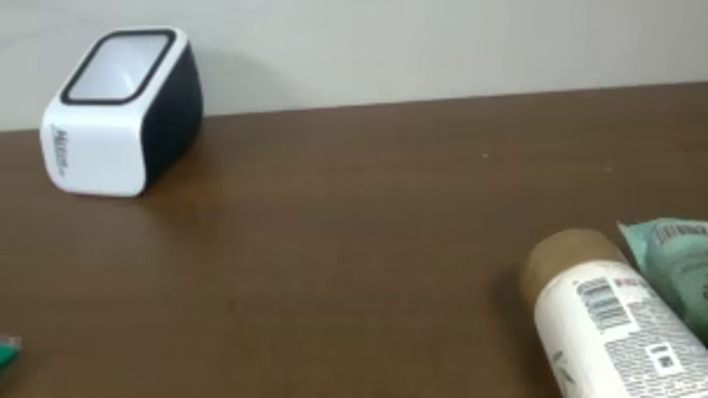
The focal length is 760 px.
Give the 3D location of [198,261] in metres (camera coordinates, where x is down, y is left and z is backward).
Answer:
(0.038, 0.096, -0.461)

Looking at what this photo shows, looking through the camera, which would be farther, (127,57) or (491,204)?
(127,57)

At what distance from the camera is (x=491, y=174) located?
514 millimetres

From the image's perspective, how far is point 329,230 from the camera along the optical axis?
1.554ft

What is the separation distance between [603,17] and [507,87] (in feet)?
0.287

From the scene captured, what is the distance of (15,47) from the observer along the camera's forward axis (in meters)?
0.649

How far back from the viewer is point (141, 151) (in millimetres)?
524

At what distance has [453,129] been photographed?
1.898ft

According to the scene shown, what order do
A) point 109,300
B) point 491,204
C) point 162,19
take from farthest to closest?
point 162,19
point 491,204
point 109,300

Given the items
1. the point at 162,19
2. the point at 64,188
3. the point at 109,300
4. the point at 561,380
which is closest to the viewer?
the point at 561,380

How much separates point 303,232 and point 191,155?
16.1cm

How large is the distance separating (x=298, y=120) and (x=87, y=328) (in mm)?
272

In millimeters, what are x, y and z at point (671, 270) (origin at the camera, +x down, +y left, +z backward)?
(32, -140, -349)

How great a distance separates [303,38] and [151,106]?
0.152 metres

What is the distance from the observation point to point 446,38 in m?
0.608

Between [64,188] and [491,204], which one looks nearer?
[491,204]

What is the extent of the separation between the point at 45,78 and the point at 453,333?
0.464 m

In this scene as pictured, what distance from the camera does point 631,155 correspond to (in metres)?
0.516

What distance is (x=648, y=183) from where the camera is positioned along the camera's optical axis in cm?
48.1

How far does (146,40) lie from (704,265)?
16.70 inches

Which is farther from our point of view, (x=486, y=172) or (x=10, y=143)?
(x=10, y=143)

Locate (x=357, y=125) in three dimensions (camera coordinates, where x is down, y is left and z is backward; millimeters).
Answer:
(-59, -1, -607)

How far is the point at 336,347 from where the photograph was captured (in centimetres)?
37.9
